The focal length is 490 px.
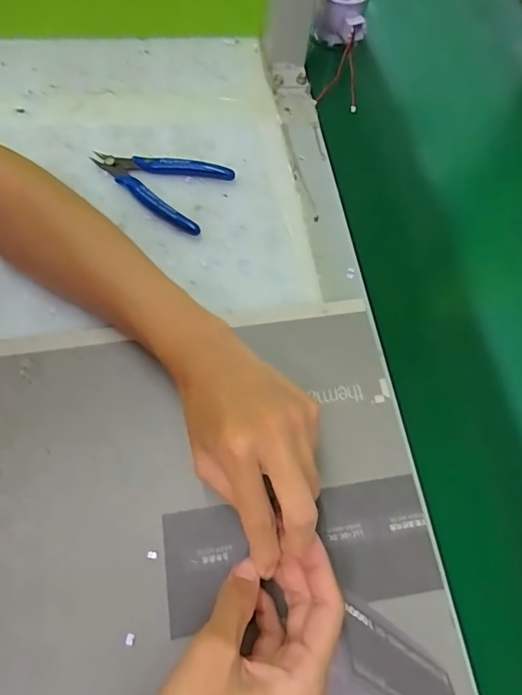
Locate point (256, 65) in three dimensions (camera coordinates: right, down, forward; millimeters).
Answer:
(-5, -295, 511)

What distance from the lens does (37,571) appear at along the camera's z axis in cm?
29.8

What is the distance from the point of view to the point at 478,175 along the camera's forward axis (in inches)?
23.70

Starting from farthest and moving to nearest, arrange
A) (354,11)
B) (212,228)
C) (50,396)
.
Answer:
(354,11)
(212,228)
(50,396)

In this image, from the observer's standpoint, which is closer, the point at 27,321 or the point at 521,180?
the point at 27,321

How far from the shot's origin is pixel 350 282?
15.98 inches

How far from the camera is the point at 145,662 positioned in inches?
11.05

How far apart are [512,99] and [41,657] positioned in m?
0.72

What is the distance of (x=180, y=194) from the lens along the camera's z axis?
1.407 feet

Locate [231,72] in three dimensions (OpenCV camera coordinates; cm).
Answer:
(-3.0, -28.3, 50.1)

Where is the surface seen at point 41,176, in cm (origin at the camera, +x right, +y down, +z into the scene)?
(-16.6, -12.9, 36.7)

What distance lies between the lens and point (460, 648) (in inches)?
11.44

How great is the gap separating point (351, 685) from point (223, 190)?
0.38 meters

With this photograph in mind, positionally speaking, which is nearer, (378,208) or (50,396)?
(50,396)

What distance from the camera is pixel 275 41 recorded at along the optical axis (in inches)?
22.72

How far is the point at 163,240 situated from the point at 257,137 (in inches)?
5.74

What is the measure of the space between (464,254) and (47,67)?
1.735 ft

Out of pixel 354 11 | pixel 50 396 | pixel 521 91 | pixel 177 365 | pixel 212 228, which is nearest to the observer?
pixel 177 365

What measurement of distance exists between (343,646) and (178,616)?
100mm

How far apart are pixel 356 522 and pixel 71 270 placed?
0.845 feet

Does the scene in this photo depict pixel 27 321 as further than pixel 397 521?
Yes

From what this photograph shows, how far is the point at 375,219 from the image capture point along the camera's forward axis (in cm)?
67.5

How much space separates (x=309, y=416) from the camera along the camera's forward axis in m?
0.28
